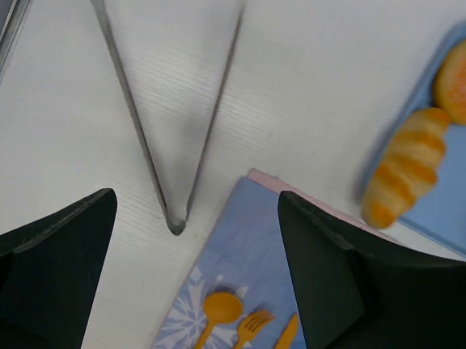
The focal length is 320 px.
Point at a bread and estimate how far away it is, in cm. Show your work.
Pixel: (404, 175)
Endpoints: (379, 228), (439, 109)
Apparent span = √((439 - 379)² + (228 - 109)²) = 133 px
Real span ≈ 12.8 cm
Distance from the camera = focal length · real span / apparent span = 320 · 12.8 / 133 = 30.8 cm
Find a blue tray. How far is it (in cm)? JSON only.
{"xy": [441, 215], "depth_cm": 34.0}
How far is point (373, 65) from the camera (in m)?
0.319
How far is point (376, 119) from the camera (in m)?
0.327
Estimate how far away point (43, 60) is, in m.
0.304
